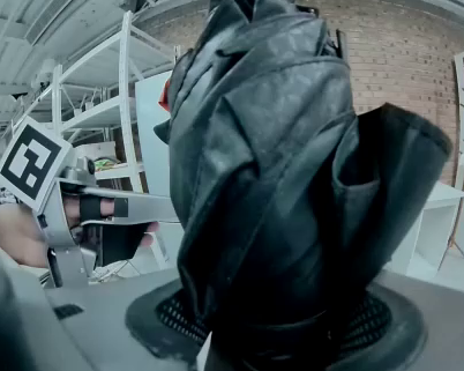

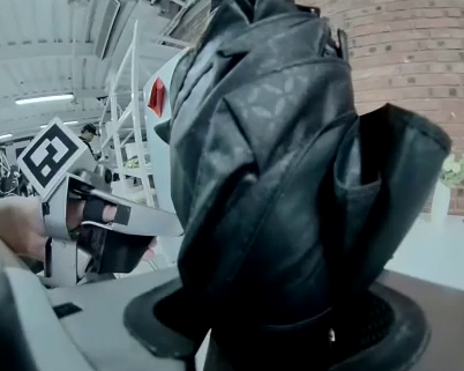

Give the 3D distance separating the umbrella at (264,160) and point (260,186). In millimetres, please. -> 10 mm
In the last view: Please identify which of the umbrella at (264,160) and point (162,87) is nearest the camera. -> the umbrella at (264,160)
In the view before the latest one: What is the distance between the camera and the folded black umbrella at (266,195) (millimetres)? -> 61 mm
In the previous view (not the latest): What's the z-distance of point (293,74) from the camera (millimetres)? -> 55 mm
